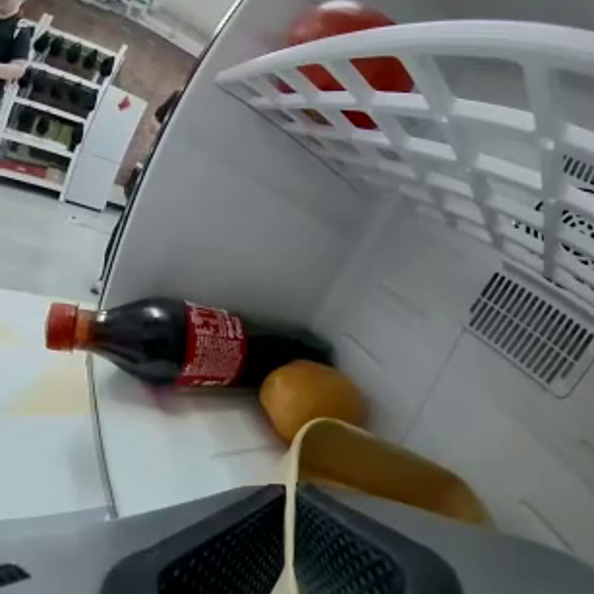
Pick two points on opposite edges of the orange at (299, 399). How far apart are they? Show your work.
True size ≈ 7.7 cm
Endpoints: (261, 409), (357, 386)
Size in the image = sqrt((357 - 261)^2 + (409 - 386)^2) = 99 px
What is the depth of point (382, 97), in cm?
9.2
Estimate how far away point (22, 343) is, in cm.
22.7
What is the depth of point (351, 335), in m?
0.279
